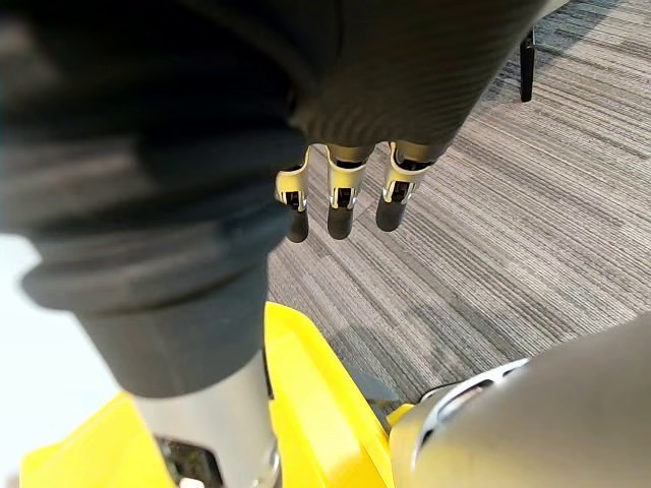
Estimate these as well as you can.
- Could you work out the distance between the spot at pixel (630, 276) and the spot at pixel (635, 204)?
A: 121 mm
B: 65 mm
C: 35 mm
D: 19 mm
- A
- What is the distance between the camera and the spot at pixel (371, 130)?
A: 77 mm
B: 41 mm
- A
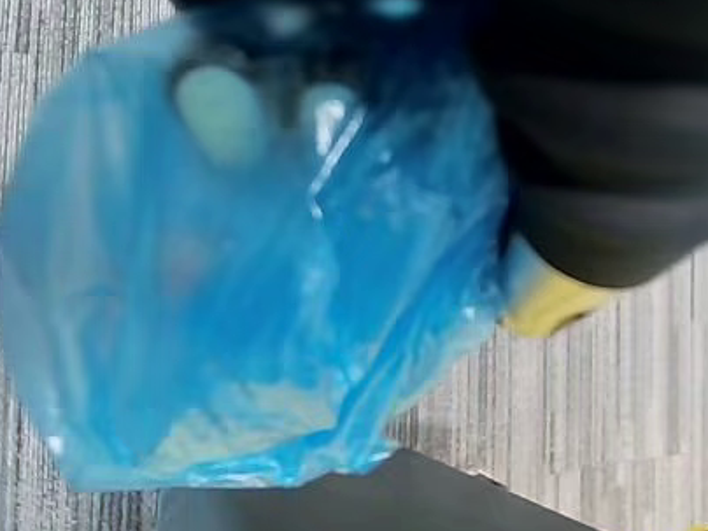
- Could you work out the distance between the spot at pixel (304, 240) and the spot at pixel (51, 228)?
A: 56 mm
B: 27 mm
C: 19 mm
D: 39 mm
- D
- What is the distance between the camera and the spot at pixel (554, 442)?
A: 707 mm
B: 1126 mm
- A
